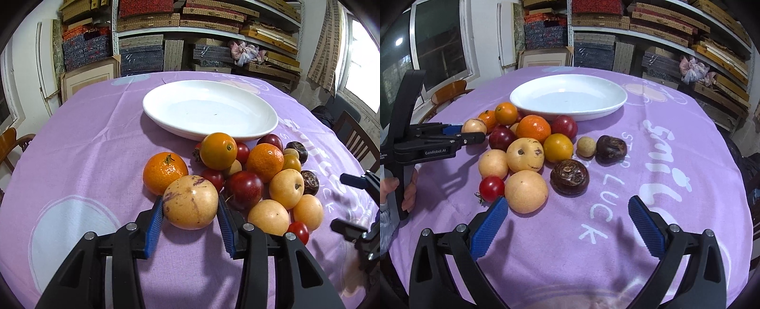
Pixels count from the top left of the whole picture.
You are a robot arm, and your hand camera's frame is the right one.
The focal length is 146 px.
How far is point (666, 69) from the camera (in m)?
0.88
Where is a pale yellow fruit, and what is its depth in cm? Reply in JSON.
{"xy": [526, 191], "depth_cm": 13.1}
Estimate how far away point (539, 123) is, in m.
0.19
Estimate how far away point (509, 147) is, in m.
0.17
